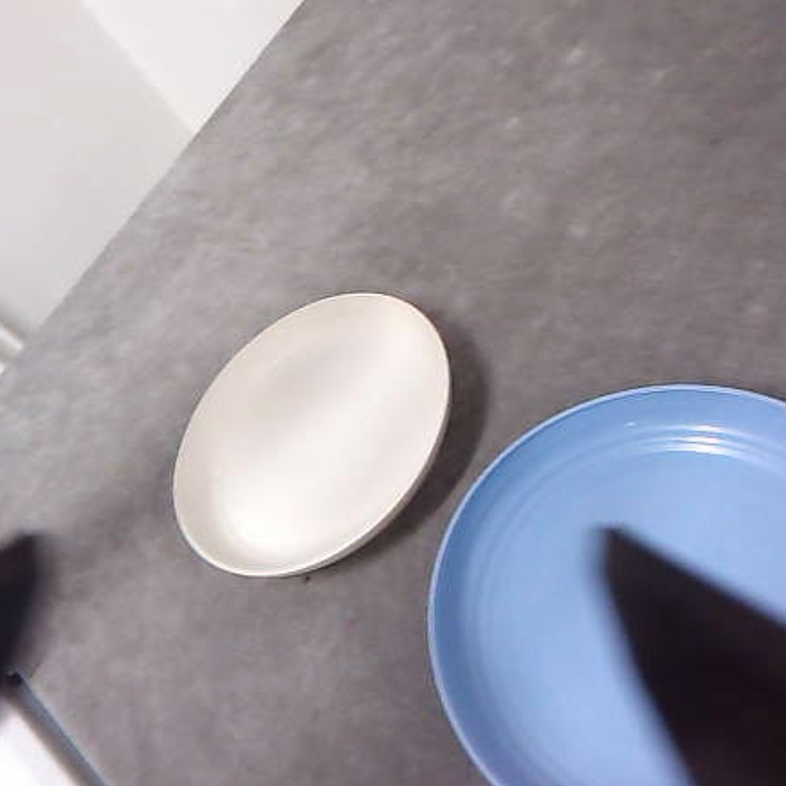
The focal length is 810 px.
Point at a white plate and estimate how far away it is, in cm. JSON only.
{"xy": [312, 431], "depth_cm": 51.5}
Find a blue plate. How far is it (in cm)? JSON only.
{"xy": [718, 514], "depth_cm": 35.0}
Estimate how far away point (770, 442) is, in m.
0.347
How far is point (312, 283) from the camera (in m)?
0.612
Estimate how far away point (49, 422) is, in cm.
70.6
